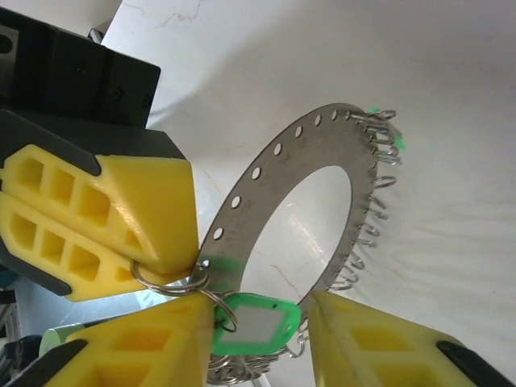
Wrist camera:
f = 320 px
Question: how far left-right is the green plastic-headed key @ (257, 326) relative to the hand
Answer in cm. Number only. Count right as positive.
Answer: -0.1

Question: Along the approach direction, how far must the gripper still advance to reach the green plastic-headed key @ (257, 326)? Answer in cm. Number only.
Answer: 1.0

